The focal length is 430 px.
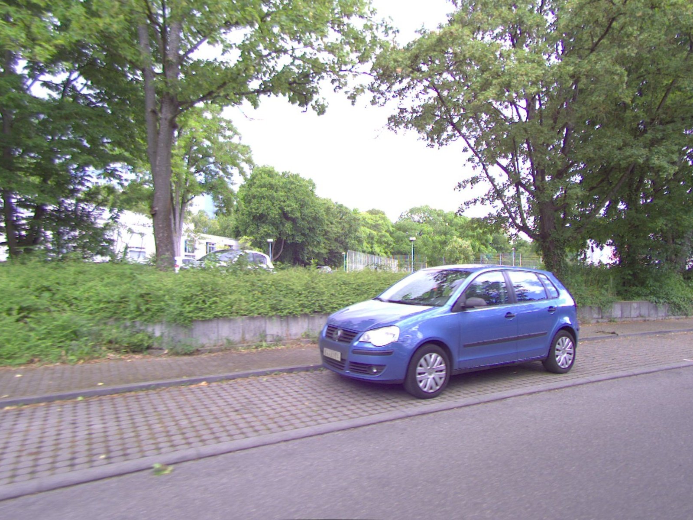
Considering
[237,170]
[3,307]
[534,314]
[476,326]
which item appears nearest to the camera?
[476,326]

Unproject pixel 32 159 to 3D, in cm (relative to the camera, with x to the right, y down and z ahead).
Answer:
(-876, -269, 1164)

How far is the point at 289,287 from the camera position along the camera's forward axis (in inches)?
310

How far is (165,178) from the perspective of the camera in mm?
10067

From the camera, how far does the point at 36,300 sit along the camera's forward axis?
244 inches

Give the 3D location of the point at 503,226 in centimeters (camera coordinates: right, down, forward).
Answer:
(482, -98, 1333)

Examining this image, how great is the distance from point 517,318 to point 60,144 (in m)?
10.1

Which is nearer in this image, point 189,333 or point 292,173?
point 189,333

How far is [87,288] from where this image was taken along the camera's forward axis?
703 centimetres

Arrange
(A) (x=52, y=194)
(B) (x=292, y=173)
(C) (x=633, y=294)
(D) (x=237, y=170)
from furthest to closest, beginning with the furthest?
(B) (x=292, y=173)
(D) (x=237, y=170)
(C) (x=633, y=294)
(A) (x=52, y=194)

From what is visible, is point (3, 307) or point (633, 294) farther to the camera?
point (633, 294)

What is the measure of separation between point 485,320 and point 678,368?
3393 millimetres

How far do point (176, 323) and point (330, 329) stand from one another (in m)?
2.70

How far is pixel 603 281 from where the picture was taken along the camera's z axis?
1225cm

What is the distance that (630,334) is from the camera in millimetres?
9267

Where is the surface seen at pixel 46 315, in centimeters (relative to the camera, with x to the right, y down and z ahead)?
(-454, 81, 630)

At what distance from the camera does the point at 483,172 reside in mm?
12510

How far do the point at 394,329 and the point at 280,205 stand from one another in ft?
185

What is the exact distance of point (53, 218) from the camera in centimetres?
1152

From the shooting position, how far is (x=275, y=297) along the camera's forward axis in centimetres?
753

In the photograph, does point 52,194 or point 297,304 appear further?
point 52,194

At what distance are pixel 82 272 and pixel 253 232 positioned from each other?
4868cm

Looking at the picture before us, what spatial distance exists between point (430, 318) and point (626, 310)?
1019cm
